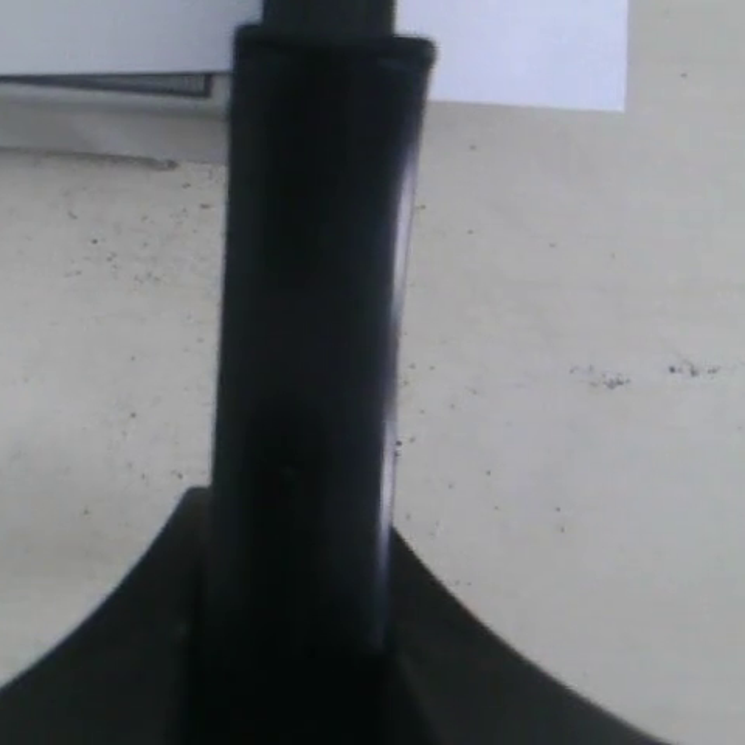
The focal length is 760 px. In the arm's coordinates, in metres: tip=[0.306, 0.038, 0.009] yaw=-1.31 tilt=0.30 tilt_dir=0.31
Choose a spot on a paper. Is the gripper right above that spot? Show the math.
Paper: at (525, 53)
Spot straight below the gripper: (273, 543)
Error right in the picture ≈ 0.036 m
Error up in the picture ≈ 0.075 m
Picture right, in the arm's axes = (cos(yaw), sin(yaw)) = (cos(-1.31), sin(-1.31)) = (0.258, -0.966)
Picture up, in the arm's axes = (-sin(yaw), cos(yaw)) = (0.966, 0.258)
Move = error right × picture right + error up × picture up = 0.036 × (0.258, -0.966) + 0.075 × (0.966, 0.258) = (0.082, -0.015) m
New position = tip + move = (0.306, 0.038) + (0.082, -0.015) = (0.388, 0.023) m
Distance to move = √(0.082² + (-0.015)²) = 0.083 m
Lined up (within 0.02 m)? 0.083 ≥ 0.02, so no
